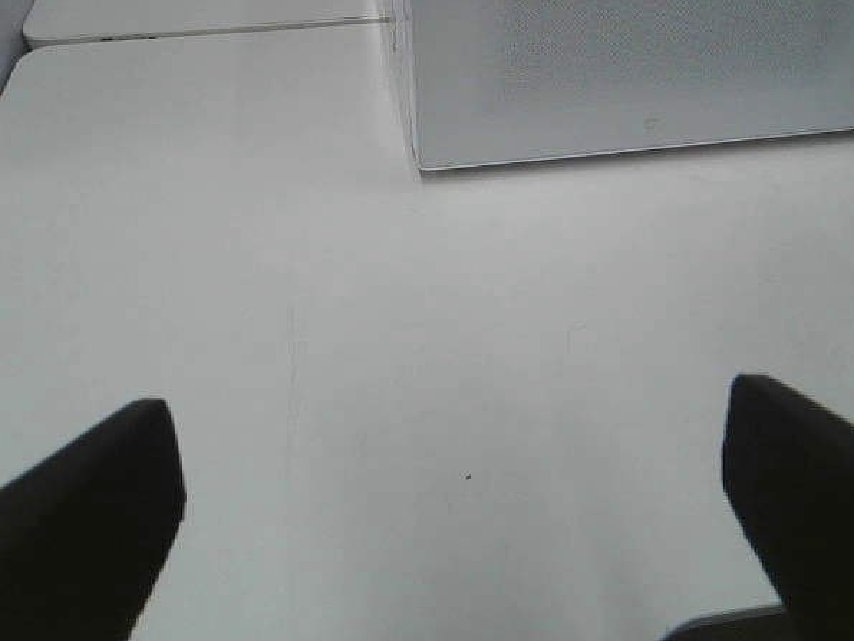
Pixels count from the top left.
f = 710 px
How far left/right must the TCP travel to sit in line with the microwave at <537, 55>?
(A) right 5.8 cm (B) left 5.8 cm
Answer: A
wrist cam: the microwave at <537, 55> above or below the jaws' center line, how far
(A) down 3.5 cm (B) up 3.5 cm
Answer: B
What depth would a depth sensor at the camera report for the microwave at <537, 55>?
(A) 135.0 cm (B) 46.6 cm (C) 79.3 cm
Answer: B
